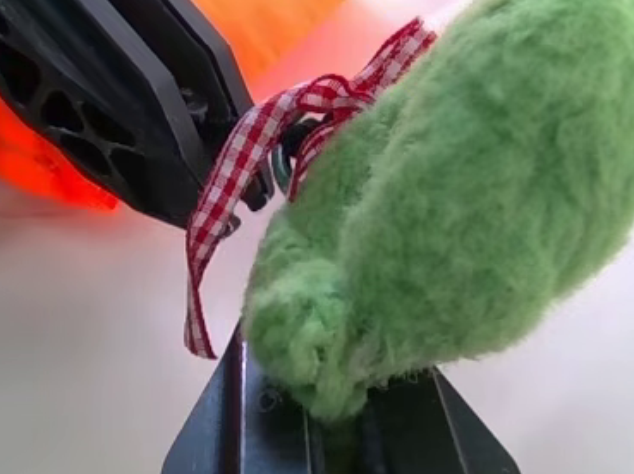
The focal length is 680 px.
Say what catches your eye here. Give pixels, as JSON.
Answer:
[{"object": "fuzzy lime-green ring", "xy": [476, 170]}]

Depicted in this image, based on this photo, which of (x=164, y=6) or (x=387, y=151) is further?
(x=164, y=6)

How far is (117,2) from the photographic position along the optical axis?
0.442 ft

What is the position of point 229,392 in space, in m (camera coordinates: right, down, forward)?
(-0.009, 0.016, 0.070)

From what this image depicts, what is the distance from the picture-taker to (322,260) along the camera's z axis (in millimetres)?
77

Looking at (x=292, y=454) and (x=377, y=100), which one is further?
(x=377, y=100)

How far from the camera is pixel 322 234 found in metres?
0.08

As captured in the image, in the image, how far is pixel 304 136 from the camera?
10.1 cm

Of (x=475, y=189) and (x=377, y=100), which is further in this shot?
(x=377, y=100)

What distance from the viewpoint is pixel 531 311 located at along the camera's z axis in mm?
63

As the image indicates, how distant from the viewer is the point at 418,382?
0.07m

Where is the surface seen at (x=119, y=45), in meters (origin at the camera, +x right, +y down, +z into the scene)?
(-0.031, -0.030, 0.108)

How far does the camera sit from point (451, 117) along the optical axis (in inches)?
2.46

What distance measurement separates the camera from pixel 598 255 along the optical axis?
0.07m

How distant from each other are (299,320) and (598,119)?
31 millimetres

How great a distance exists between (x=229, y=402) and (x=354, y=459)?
14 mm

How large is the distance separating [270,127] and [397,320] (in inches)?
1.60
